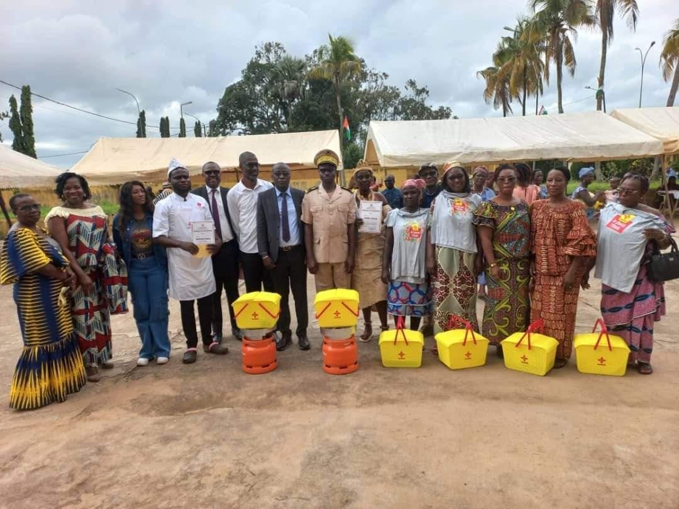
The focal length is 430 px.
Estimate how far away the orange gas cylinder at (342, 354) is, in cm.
347.1
